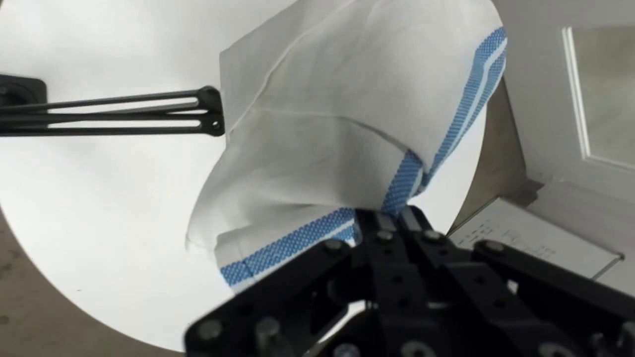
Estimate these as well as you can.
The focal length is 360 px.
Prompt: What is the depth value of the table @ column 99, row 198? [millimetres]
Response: The depth is 597 millimetres.

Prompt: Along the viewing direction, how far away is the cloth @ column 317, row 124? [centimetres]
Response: 17.0 centimetres or so.

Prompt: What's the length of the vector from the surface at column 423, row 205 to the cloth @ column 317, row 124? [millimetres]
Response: Looks like 677 millimetres.

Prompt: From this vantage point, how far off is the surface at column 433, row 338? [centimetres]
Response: 7.6 centimetres or so.

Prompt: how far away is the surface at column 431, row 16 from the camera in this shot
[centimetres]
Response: I'd estimate 16.6 centimetres.

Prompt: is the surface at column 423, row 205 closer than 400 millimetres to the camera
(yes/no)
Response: No.

